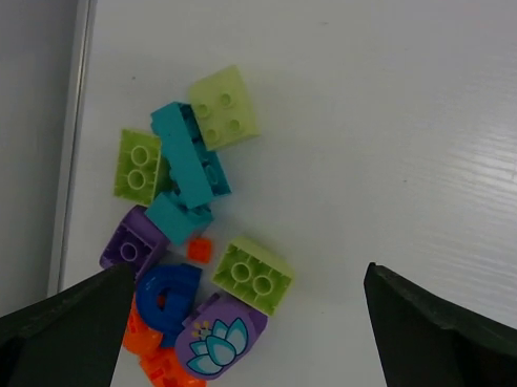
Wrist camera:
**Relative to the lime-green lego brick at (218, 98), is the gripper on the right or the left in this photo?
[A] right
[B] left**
A

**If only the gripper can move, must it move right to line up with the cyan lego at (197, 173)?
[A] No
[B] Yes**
A

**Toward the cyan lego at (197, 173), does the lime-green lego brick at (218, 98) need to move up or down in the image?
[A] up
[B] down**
B

